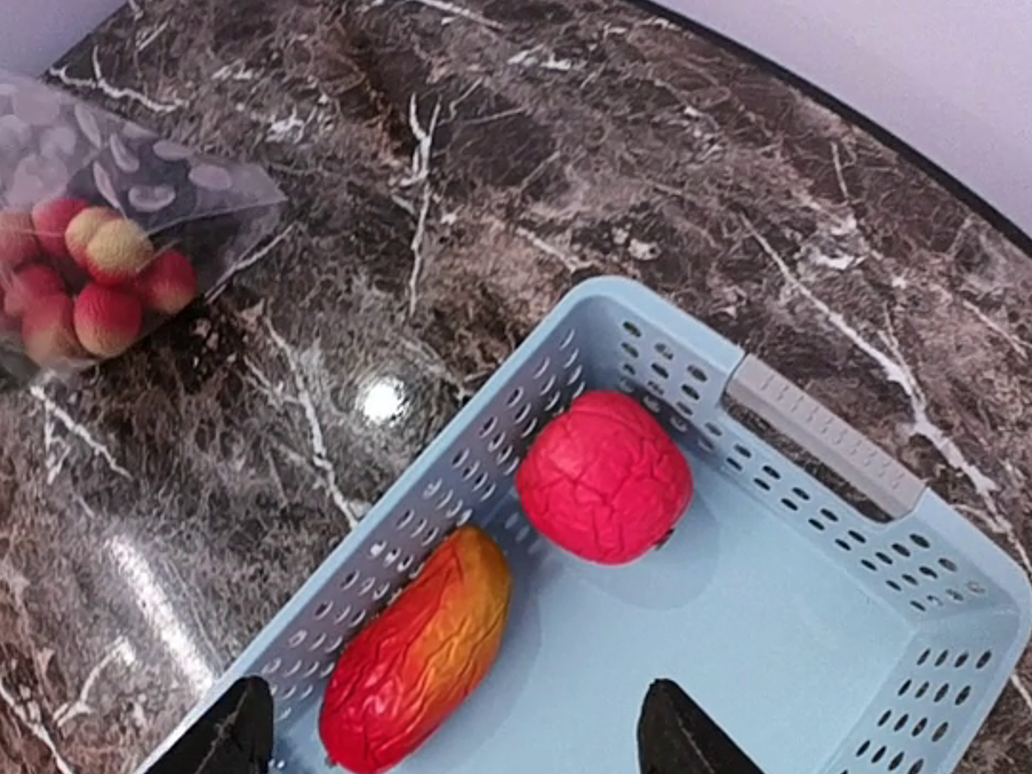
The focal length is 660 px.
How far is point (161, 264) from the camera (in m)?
0.338
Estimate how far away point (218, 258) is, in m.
0.377
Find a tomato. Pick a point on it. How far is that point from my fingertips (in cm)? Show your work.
Where the fingertips would meet: at (456, 715), depth ≈ 9.4 cm
Tomato: at (604, 476), depth ≈ 22.8 cm
Forward = object depth - fingertip depth = 22.8 - 9.4 = 13.4 cm
Right of the fingertips ≈ 5.3 cm
Down from the fingertips ≈ -1.9 cm
Distance = sqrt(forward^2 + right^2 + down^2) = sqrt(13.4^2 + 5.3^2 + (-1.9)^2) = 14.5 cm
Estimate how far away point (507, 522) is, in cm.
28.8
